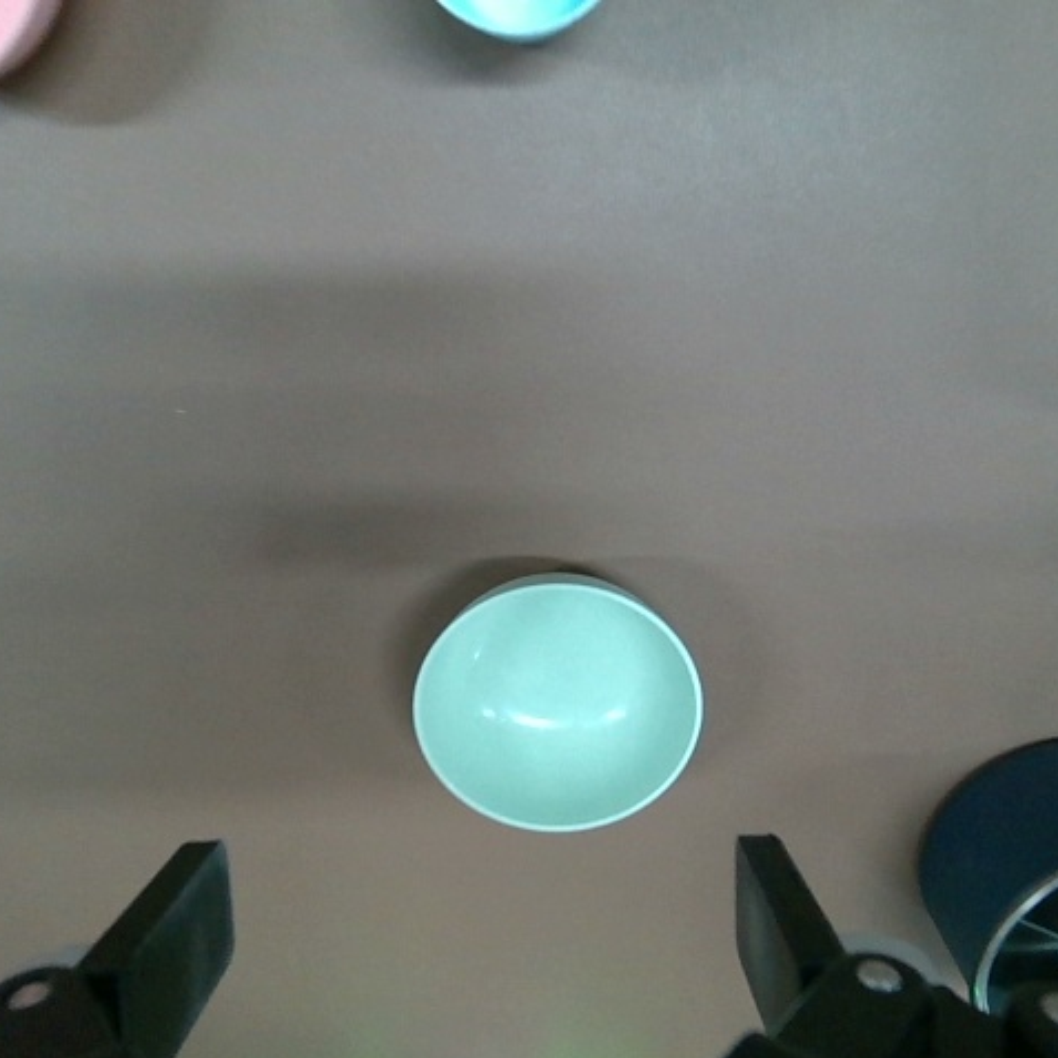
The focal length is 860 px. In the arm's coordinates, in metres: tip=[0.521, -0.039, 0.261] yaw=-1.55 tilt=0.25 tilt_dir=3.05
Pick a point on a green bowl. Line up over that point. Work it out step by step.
Green bowl: at (560, 706)
Going straight down, the gripper lands at: (528, 467)
Gap right in the picture ≈ 0.014 m
Gap up in the picture ≈ -0.125 m
Picture right, in the arm's axes = (cos(yaw), sin(yaw)) = (cos(-1.55), sin(-1.55)) = (0.021, -1.000)
Picture up, in the arm's axes = (-sin(yaw), cos(yaw)) = (1.000, 0.021)
Move = gap right · picture right + gap up · picture up = 0.014 · (0.021, -1.000) + (-0.125) · (1.000, 0.021) = (-0.125, -0.017) m
Goal = tip + move = (0.521, -0.039) + (-0.125, -0.017) = (0.396, -0.056) m
Length of the move = √((-0.125)² + (-0.017)²) = 0.126 m
Lined up already (within 0.02 m)? 0.126 ≥ 0.02, so no
